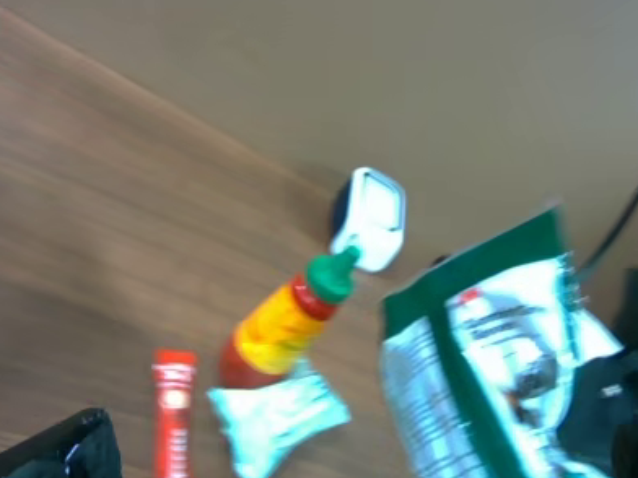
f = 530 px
<question>Where along the depth axis is point (223,70), counting from the camera? Reply in plain English.</question>
<answer>The depth of point (223,70) is 72.7 cm.</answer>
<question>I'm wondering how far point (539,295) is from point (272,199). Reply in plain English.</question>
<answer>The vector from point (272,199) to point (539,295) has a length of 51.2 cm.</answer>
<question>Any idea how far point (463,376) is from point (65,368)? Reply in plain English.</question>
<answer>Straight-line distance, point (463,376) to point (65,368): 30.2 cm.</answer>
